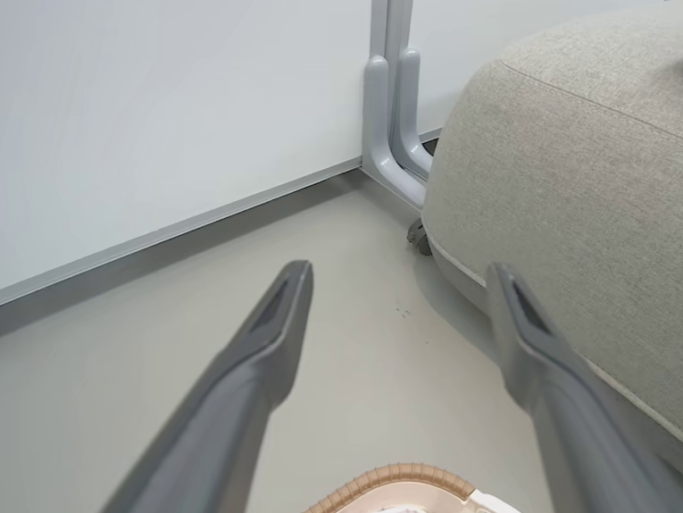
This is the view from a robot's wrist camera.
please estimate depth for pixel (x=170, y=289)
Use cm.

60.8

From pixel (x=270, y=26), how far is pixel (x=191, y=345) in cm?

38.7

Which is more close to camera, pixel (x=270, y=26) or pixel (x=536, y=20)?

pixel (x=270, y=26)

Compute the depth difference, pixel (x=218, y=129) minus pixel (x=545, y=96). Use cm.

19.0

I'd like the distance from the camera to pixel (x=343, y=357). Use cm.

53.3

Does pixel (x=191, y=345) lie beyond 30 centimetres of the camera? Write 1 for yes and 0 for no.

1

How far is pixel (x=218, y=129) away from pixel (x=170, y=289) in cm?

22.2

